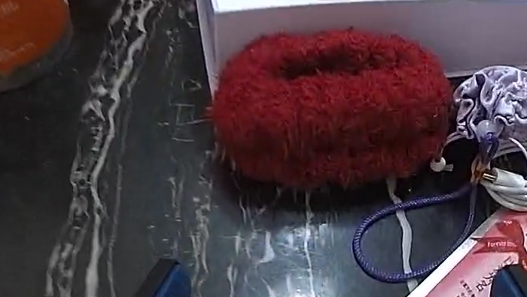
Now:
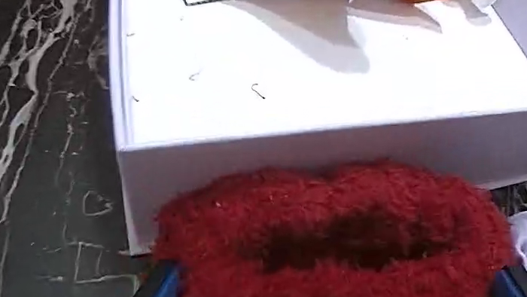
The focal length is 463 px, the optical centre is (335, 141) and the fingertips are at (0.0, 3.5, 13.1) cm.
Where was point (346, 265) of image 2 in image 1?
[335, 72]
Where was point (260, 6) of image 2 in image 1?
out of view
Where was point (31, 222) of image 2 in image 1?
[146, 98]
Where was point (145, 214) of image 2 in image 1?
[218, 67]
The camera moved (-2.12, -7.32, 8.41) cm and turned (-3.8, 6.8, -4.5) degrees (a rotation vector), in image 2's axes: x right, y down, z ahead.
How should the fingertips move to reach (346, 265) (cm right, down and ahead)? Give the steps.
Match in image 1: (335, 72)
Lens distortion: small
Without the rotation = (335, 72) rotated by (3.8, -6.8, 4.5) degrees = (286, 38)
Shift in y = 38 - 265 = -227 px
Pixels from centre = 38 - 141 = -103 px
Depth = (focal length * move down - pixels from centre * move ahead) / shift = (463 * (-7.32) - (-103) * 8.41) / (-227) = (-3389.16 - (-866.23)) / (-227) = -2522.93 / (-227) = 11.1 cm
Right of the camera = (x - centre x) * depth / focal length = (346 - 335) * 11.1 / 463 = 0.3 cm
Down from the camera = (y - centre y) * depth / focal length = (265 - 141) * 11.1 / 463 = 3.0 cm
Offset = (right, down, depth) - fingertips = (0.3, 3.0, 11.1) - (0.0, 3.5, 13.1) = (0.3, -0.5, -2.0) cm
Between the fingers? yes
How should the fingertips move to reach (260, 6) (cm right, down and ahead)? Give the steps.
Match in image 1: out of view, so can't triangulate
Estimated depth ~ 20.9 cm
Right of the camera ~ -3.5 cm
Down from the camera ~ -6.3 cm
Offset = (right, down, depth) - fingertips = (-3.5, -6.3, 20.9) - (0.0, 3.5, 13.1) = (-3.5, -9.8, 7.8) cm
Between the fingers? no
